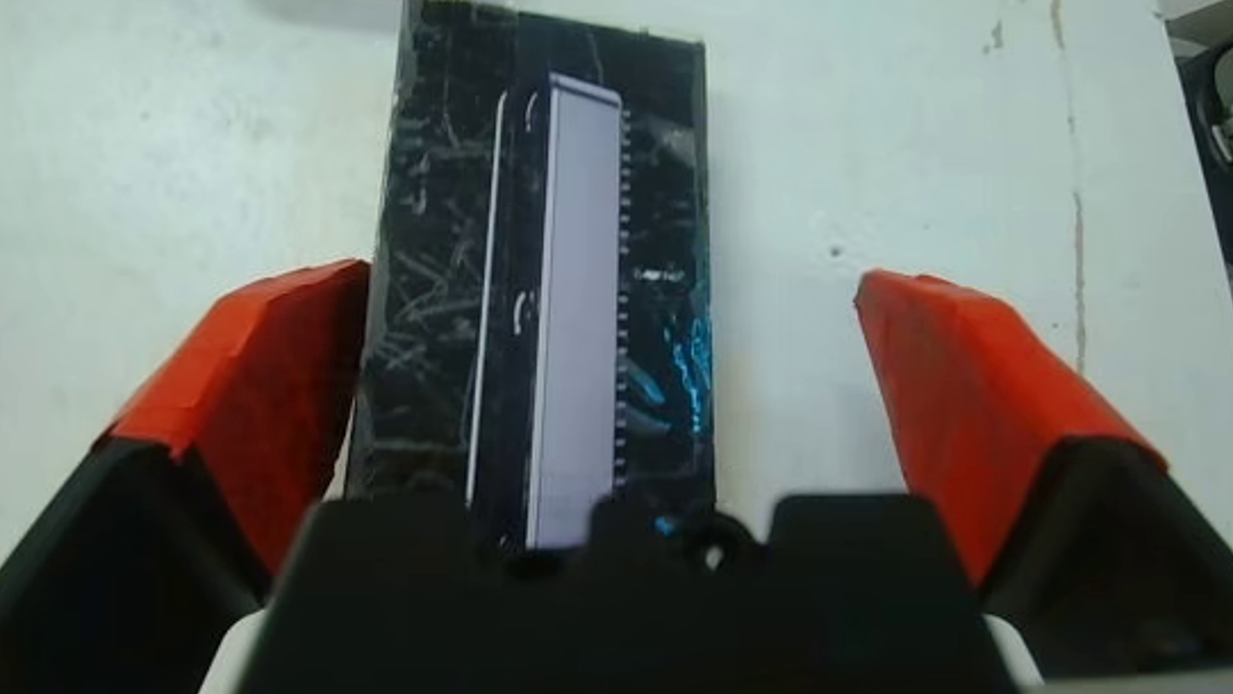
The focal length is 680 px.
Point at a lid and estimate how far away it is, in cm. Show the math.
Pixel: (547, 319)
Endpoints: (376, 255), (708, 296)
Size in pixels = sqrt((708 - 376)^2 + (296 - 255)^2) = 335 px
Actual size ≈ 5.3 cm
Distance from the camera = focal length * actual size / size in pixels = 680 * 5.3 / 335 = 10.8 cm
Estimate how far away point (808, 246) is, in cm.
15.6
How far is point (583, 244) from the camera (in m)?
0.112
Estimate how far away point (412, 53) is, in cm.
11.4
